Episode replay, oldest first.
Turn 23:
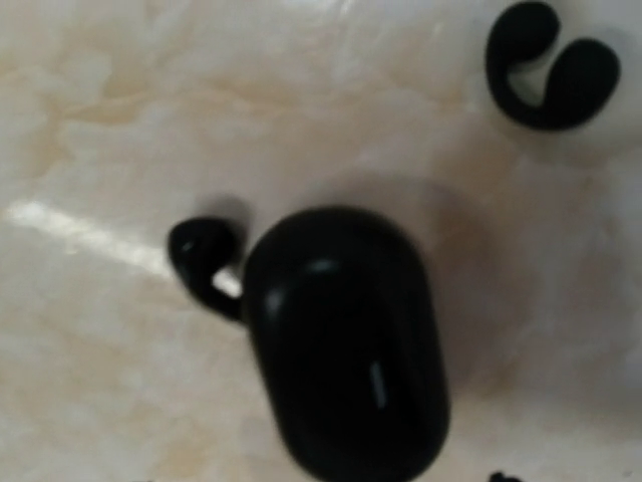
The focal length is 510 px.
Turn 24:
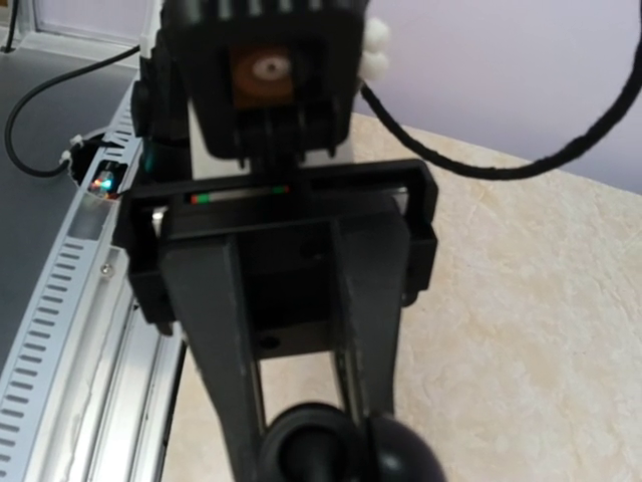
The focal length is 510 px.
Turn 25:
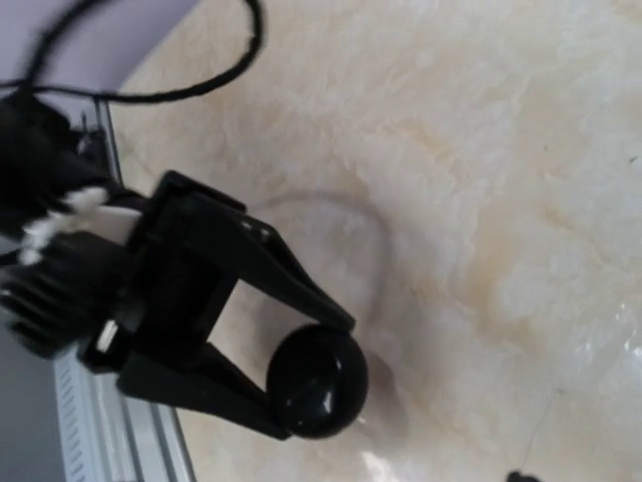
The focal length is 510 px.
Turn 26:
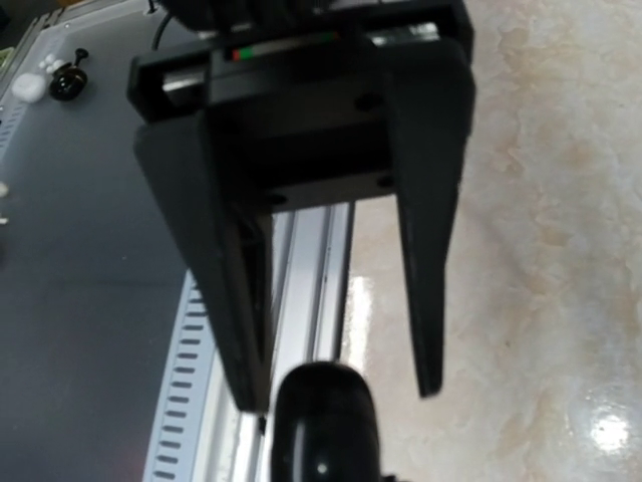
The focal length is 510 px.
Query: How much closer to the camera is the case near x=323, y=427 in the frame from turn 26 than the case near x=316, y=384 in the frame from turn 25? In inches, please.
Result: 4.5in
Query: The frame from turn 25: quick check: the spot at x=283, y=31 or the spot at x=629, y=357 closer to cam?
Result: the spot at x=629, y=357
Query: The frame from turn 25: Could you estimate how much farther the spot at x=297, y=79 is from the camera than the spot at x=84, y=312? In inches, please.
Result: 9.8in
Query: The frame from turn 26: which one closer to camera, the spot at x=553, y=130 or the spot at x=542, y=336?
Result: the spot at x=542, y=336
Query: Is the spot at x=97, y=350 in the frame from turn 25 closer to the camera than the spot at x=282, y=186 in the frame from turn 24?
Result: no
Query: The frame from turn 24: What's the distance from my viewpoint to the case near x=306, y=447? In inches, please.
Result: 3.9in
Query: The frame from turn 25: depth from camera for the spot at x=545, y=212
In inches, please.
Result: 9.3in
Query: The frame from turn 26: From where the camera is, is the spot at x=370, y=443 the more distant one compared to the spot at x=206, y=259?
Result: no
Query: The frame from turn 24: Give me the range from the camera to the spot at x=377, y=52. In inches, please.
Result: 4.9in
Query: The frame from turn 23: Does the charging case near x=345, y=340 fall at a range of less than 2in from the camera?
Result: no
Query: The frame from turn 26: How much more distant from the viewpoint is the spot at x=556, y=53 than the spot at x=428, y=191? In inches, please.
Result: 10.8in
